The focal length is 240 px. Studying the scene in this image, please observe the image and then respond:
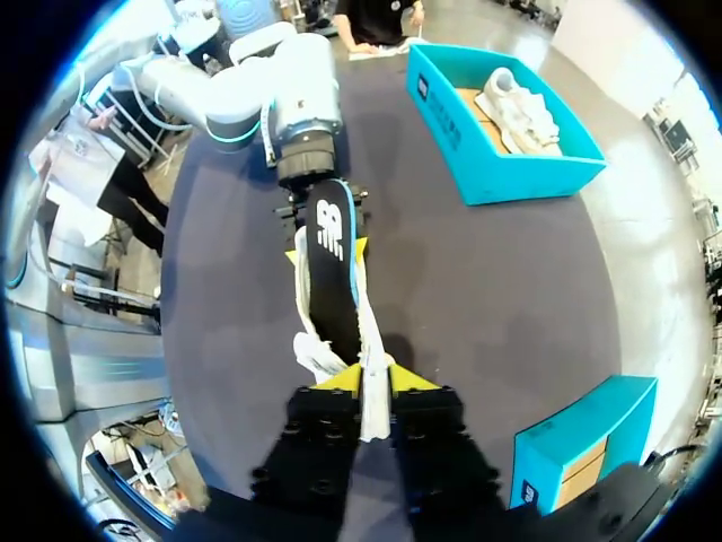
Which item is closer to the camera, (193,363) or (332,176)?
(332,176)

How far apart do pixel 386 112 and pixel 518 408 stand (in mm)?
634

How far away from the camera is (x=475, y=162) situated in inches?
11.62

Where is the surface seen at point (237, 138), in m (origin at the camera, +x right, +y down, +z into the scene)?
(-0.229, -0.229, 0.291)

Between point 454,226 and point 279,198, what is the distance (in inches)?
12.26

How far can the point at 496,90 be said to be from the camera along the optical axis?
0.341 m

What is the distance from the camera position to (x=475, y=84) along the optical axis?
0.428 m

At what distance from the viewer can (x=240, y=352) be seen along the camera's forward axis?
1.095 feet

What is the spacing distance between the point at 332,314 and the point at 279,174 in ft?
0.549

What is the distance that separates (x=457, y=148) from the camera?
33.3 cm

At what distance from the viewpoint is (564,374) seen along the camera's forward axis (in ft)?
1.002

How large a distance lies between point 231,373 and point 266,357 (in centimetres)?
8.2

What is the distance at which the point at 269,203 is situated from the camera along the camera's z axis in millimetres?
389

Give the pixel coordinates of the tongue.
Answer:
(372, 395)

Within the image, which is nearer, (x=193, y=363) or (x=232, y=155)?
(x=193, y=363)

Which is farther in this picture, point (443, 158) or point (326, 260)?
point (443, 158)

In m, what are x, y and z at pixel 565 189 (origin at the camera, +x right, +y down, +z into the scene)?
(0.382, -0.179, 0.343)

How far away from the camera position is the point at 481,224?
0.368 meters
